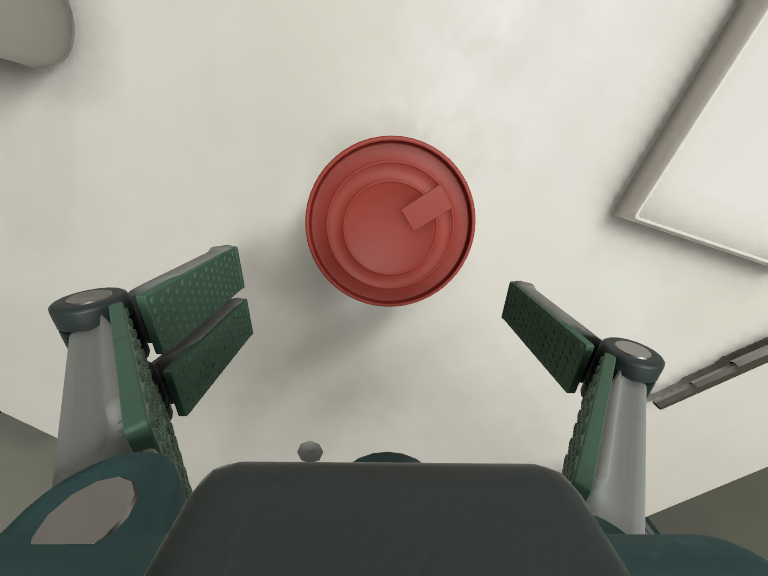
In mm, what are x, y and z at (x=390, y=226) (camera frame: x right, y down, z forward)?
(4, -34, 151)

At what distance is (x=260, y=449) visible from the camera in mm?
422

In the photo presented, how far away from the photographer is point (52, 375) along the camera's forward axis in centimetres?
35.7

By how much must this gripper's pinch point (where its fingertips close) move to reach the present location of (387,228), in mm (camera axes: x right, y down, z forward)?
(6, -38, -24)

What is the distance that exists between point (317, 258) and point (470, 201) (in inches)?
3.45

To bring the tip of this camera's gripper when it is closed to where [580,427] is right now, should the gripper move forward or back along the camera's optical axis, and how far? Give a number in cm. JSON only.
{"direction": "back", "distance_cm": 9.4}

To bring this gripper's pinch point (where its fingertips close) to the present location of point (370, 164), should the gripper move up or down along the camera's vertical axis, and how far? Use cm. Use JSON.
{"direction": "up", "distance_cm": 6.7}

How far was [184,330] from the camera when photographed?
12.0 cm

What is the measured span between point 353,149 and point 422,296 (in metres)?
0.09

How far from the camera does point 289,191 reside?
271mm

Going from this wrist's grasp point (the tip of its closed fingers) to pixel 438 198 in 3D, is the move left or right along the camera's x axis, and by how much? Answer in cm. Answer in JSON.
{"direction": "right", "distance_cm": 3.2}

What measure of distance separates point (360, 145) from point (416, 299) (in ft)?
0.29

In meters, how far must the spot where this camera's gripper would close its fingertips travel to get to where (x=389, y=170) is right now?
0.07

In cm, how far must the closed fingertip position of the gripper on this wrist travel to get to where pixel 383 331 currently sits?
17.0

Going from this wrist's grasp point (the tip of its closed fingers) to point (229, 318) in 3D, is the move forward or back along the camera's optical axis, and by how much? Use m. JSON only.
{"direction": "back", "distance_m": 0.021}

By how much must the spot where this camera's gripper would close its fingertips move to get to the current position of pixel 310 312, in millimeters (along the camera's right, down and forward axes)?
(-83, 24, 151)

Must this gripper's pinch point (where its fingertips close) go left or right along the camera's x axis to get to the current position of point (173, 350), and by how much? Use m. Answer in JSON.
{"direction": "left", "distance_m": 0.091}

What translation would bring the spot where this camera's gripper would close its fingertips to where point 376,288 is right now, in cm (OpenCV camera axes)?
(0.0, -0.5, -0.9)

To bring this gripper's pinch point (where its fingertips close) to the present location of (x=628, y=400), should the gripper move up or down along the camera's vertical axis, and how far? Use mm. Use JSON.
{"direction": "down", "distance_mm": 33}

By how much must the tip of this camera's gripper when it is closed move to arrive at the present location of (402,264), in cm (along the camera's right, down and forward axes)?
(1.5, -1.9, -1.5)
